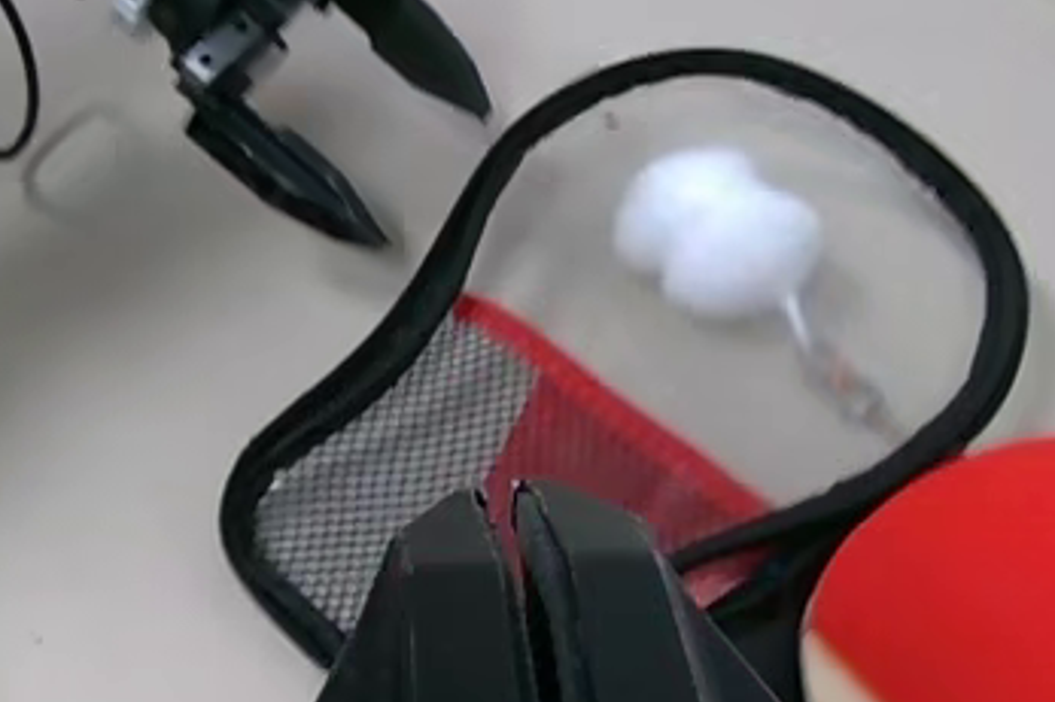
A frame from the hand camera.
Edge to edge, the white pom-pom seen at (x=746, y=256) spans 43 mm.
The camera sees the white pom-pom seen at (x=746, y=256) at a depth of 388 mm.
